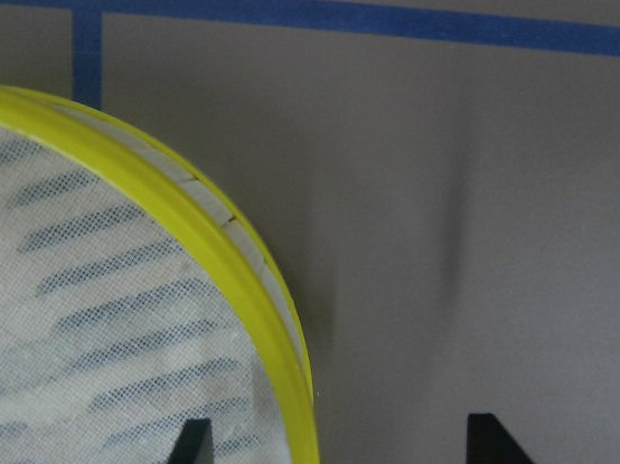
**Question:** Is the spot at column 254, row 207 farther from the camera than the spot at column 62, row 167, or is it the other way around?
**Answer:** The spot at column 254, row 207.

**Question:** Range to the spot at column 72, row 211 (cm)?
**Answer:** 15.8 cm.

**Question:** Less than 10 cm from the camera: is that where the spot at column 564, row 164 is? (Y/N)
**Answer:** N.

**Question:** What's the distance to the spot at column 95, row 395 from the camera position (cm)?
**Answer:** 16.7 cm.

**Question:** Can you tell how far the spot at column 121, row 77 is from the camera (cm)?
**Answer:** 17.6 cm.

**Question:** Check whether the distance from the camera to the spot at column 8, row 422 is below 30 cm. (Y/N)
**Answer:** Y.

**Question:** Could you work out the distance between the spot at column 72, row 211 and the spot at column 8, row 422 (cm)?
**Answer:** 7.4 cm.

